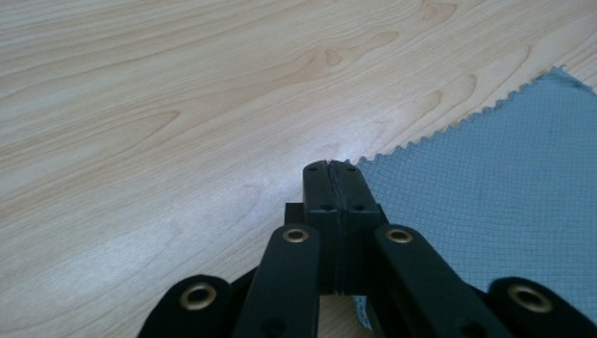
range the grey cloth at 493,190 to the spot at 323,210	13 cm
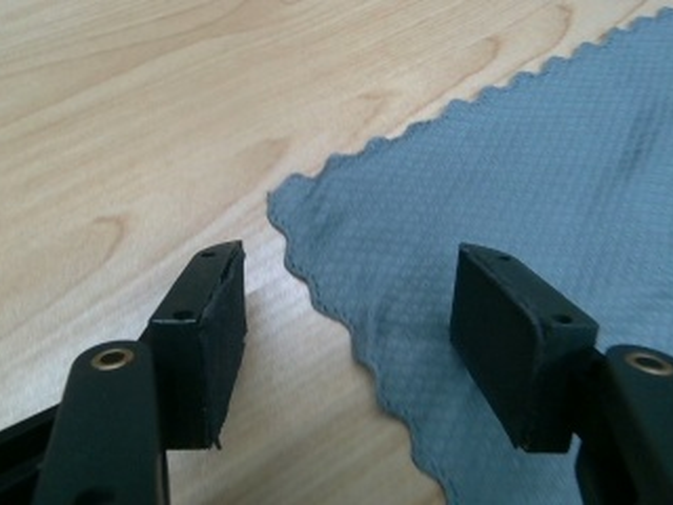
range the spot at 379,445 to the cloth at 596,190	9 cm
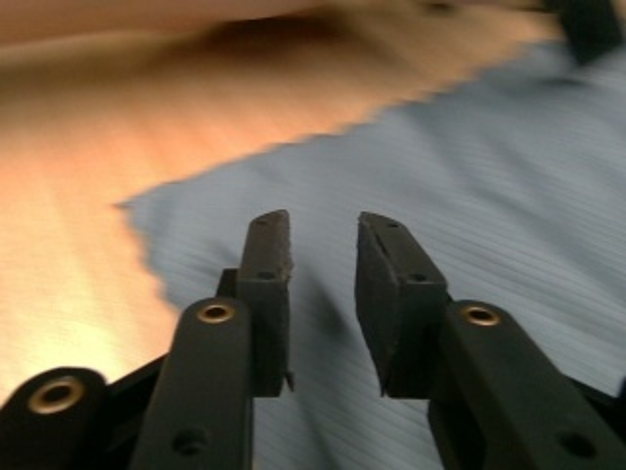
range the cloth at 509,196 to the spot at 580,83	8 cm
